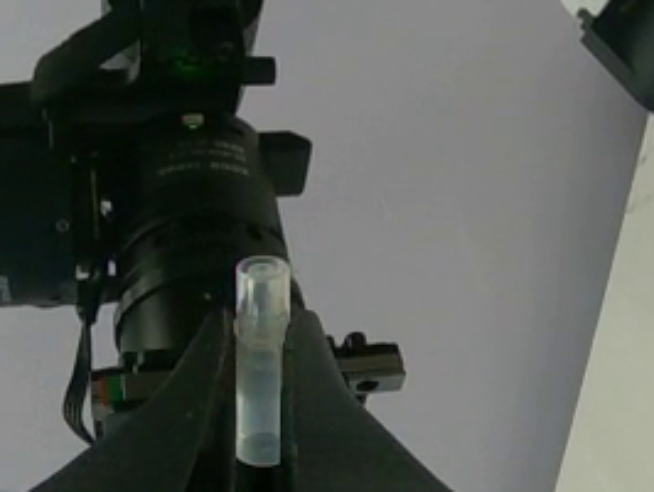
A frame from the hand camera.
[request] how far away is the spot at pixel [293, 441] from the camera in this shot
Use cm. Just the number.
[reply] 9.6
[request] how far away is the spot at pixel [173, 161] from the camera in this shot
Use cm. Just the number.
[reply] 30.4
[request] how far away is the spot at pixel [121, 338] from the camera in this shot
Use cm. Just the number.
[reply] 28.0
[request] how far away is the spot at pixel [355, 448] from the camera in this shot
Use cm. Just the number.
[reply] 9.4
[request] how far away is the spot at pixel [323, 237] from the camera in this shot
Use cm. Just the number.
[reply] 75.1
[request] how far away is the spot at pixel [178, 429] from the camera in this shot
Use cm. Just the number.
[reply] 9.9
